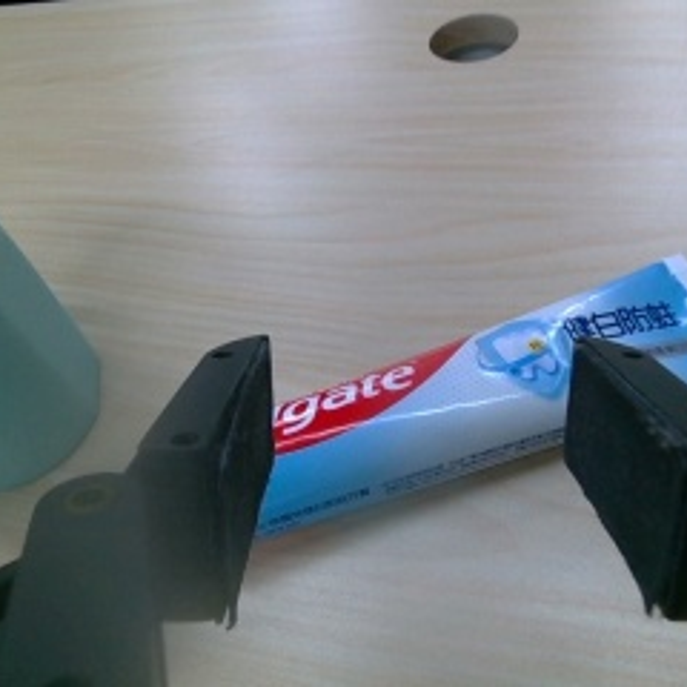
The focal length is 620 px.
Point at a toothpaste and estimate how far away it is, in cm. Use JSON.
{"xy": [459, 407], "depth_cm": 18.3}
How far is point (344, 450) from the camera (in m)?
0.179
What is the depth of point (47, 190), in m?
0.339
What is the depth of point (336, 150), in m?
0.310
